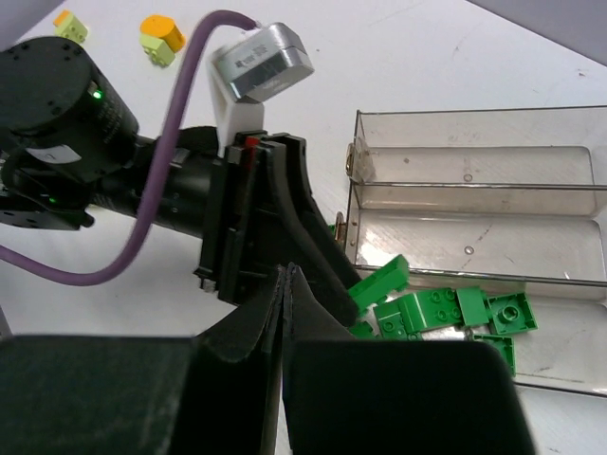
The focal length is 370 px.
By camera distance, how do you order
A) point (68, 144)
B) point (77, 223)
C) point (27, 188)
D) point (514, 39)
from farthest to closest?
point (514, 39) → point (77, 223) → point (27, 188) → point (68, 144)

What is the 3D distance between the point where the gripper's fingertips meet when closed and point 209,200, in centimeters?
8.7

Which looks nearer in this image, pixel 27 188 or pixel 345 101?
pixel 27 188

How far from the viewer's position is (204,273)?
0.22 m

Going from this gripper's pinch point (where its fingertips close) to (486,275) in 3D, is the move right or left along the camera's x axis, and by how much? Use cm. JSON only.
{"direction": "right", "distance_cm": 15.0}

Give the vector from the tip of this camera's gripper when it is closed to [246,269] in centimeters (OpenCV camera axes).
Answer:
(-2.8, 0.5, 7.4)

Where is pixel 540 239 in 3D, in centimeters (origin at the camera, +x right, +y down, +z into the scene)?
(22.2, 0.6, 34.6)

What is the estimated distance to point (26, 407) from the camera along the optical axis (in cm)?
3.0

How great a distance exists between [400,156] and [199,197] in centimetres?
25.9

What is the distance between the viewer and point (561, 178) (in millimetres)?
360

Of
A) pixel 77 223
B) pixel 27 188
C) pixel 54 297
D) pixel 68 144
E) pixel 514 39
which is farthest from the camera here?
pixel 54 297

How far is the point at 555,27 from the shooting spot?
0.41 metres

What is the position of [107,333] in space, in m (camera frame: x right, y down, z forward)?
(-0.224, 0.114, 0.421)

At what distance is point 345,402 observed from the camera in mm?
31

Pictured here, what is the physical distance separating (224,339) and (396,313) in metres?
0.28

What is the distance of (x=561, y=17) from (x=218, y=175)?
43.6 centimetres

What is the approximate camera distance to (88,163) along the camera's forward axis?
0.20 meters

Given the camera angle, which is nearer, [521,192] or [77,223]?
[77,223]

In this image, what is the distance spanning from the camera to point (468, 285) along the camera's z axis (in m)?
0.32

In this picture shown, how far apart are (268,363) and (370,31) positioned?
1.743 feet

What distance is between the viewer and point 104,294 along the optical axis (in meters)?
0.44

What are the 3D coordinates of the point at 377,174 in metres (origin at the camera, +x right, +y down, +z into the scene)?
(0.082, -0.064, 0.410)

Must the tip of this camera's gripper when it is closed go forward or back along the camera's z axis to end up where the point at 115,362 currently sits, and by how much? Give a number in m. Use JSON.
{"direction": "back", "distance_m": 0.117}

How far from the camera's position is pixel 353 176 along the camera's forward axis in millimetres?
345

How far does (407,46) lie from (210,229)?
15.09 inches

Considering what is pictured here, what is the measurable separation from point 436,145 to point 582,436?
0.946ft

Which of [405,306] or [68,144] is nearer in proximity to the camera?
[68,144]
